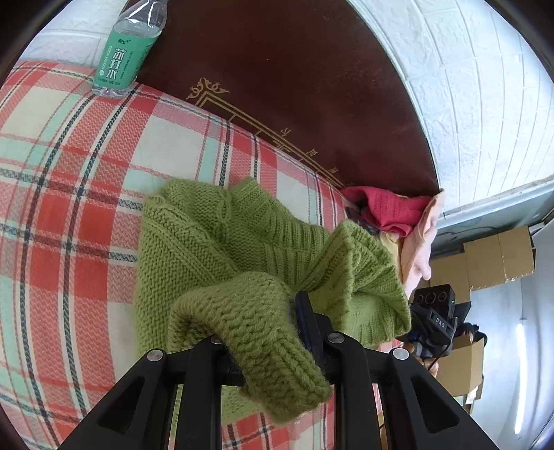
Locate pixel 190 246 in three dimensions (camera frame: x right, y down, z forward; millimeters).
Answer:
(-73, 5, 167)

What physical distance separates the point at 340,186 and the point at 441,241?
92.2 centimetres

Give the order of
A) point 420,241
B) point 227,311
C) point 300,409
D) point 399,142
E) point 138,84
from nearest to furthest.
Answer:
point 300,409 → point 227,311 → point 138,84 → point 399,142 → point 420,241

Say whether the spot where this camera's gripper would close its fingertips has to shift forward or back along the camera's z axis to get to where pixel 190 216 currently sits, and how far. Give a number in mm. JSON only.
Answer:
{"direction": "forward", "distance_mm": 50}

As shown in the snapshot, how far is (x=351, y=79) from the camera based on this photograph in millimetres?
216

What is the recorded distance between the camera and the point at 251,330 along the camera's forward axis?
0.265 ft

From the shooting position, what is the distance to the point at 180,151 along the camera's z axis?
0.677 feet

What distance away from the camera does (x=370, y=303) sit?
0.605 feet

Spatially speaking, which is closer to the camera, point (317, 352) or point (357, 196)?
point (317, 352)

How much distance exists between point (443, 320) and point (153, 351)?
336 mm

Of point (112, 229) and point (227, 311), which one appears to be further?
point (112, 229)

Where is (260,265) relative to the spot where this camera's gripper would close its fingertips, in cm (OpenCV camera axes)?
(-1.9, -0.8, 10.0)

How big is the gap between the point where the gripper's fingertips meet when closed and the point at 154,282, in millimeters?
95

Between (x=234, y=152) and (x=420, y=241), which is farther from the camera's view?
(x=420, y=241)

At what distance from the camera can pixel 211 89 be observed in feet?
0.742

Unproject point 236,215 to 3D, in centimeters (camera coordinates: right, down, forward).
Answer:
(-4.4, -2.7, 22.0)

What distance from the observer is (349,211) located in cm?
44.8

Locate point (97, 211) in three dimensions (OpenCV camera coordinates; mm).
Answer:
(-156, -25, 133)

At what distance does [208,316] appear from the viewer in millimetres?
90

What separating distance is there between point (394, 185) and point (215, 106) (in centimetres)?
43.1

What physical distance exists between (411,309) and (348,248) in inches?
7.75

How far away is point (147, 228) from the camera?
0.481 ft

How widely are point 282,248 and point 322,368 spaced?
0.606 ft

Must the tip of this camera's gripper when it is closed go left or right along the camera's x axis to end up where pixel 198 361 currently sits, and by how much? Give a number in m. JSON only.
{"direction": "left", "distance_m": 0.030}

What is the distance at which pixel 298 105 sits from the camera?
266 millimetres

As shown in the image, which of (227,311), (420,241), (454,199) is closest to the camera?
(227,311)

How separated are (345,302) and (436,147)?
444 mm
